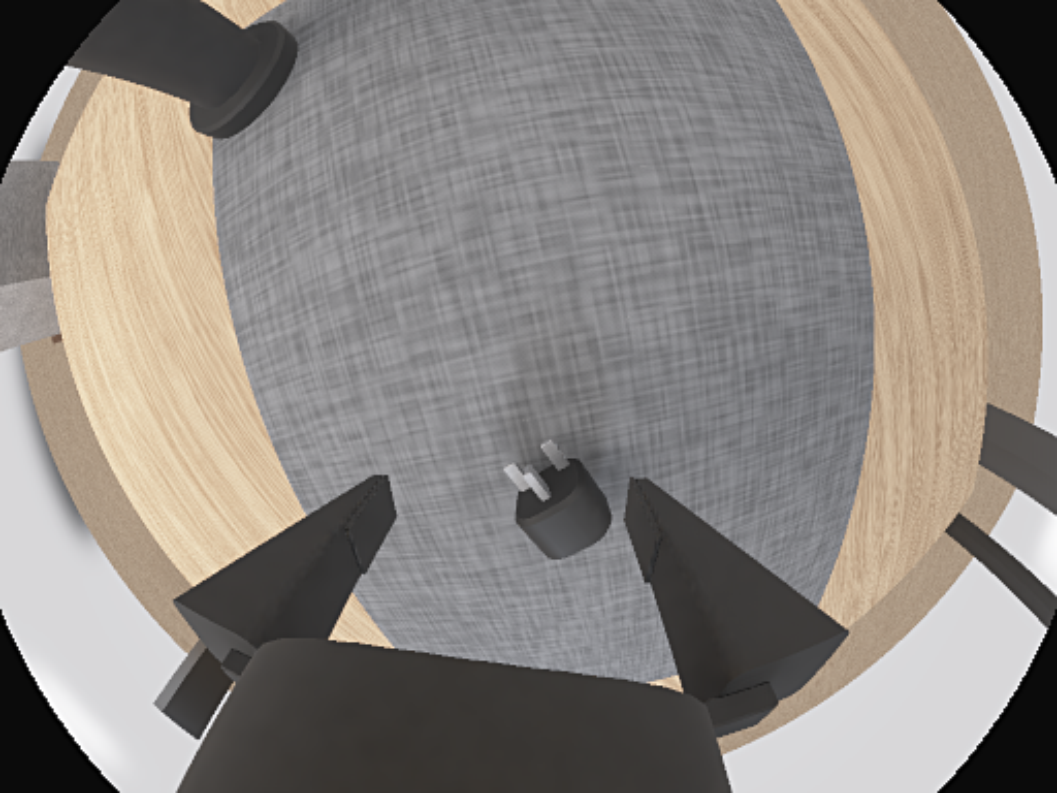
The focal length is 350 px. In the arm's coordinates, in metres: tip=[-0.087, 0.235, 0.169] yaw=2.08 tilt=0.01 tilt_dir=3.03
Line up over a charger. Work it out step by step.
Charger: at (560, 506)
Where the gripper would land: (516, 423)
Gap right in the image ~ 0.020 m
Gap up in the image ~ -0.022 m
Image right, in the arm's axes = (cos(yaw), sin(yaw)) = (cos(2.08), sin(2.08)) = (-0.487, 0.873)
Image up, in the arm's axes = (-sin(yaw), cos(yaw)) = (-0.873, -0.487)
Move = gap right * image right + gap up * image up = 0.020 * (-0.487, 0.873) + (-0.022) * (-0.873, -0.487) = (0.009, 0.028) m
Target = tip + move = (-0.087, 0.235) + (0.009, 0.028) = (-0.078, 0.263) m
Length of the move = sqrt(0.009**2 + 0.028**2) = 0.029 m
Lined up before the move (within 0.02 m)? 0.029 >= 0.02, so no
